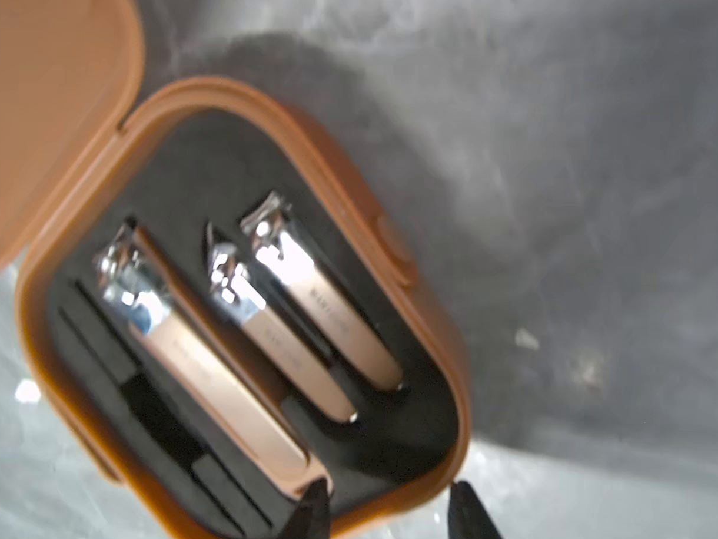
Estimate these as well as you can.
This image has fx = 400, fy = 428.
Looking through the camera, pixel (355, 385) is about 10 cm away.
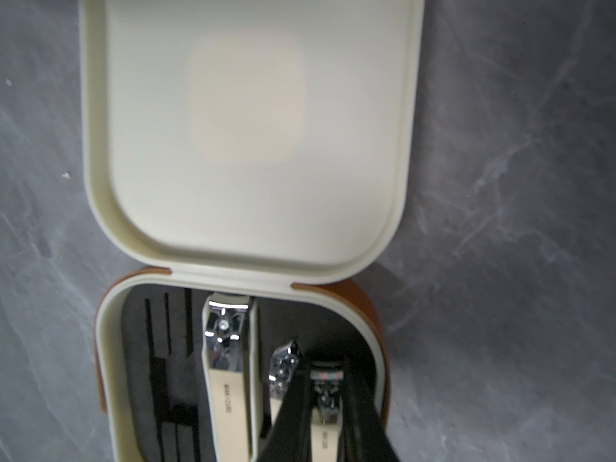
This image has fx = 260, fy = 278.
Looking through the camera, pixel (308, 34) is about 8 cm away.
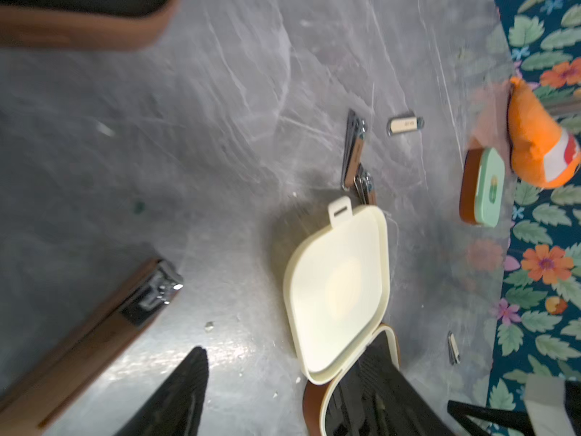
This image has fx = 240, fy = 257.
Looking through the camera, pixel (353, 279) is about 20 cm away.
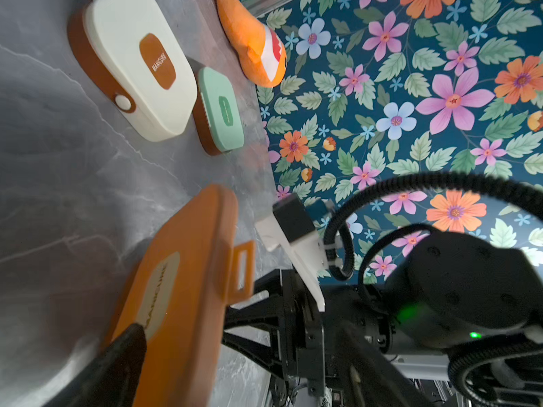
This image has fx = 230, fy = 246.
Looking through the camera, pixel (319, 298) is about 19 cm away.
